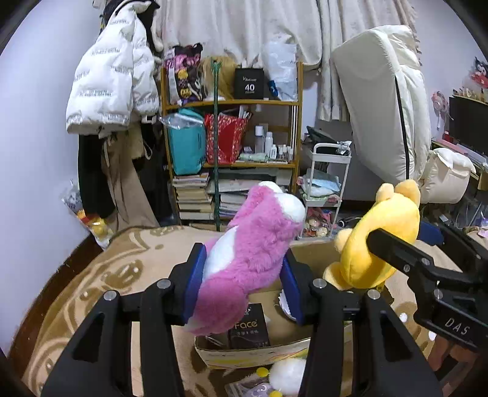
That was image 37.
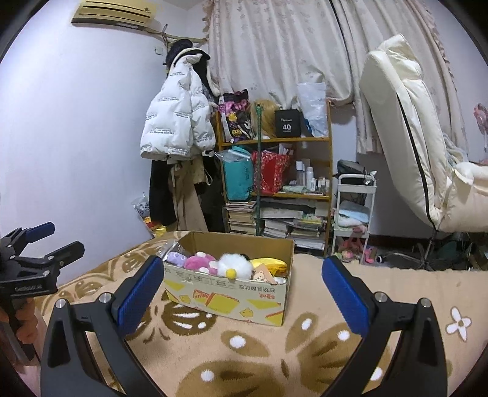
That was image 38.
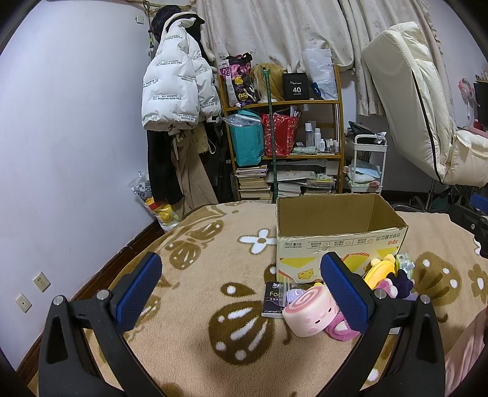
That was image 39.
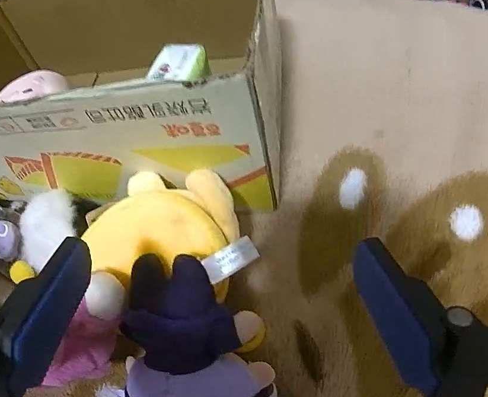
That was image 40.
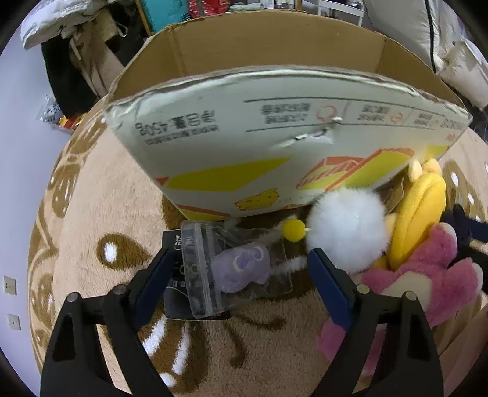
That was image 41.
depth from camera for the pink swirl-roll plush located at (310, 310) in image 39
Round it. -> Around 8 in
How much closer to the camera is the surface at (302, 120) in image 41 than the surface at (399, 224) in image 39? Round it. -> 8 in
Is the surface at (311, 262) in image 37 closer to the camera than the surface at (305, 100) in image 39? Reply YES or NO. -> YES
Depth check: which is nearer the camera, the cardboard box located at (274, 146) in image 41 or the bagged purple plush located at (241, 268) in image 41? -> The cardboard box
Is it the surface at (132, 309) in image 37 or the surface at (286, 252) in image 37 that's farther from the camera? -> The surface at (286, 252) in image 37
